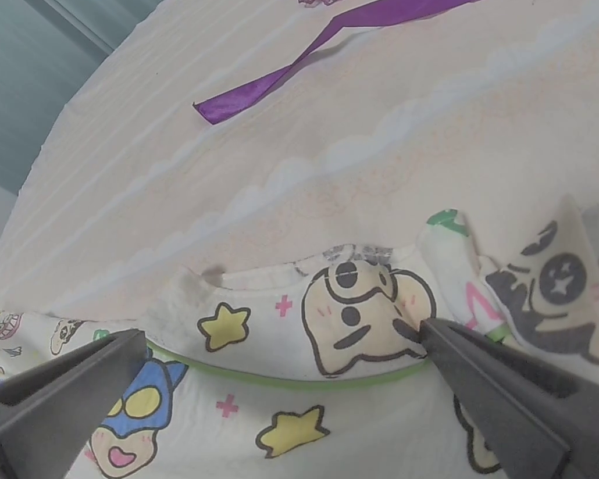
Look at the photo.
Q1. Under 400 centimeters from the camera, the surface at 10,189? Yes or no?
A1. yes

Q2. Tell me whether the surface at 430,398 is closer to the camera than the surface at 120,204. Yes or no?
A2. yes

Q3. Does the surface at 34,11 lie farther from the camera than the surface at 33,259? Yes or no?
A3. yes

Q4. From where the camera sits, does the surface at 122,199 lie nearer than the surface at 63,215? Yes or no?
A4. yes

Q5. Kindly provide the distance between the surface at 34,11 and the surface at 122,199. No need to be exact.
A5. Just about 161 centimeters.

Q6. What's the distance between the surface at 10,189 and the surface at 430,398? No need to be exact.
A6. Best guess: 289 centimeters.

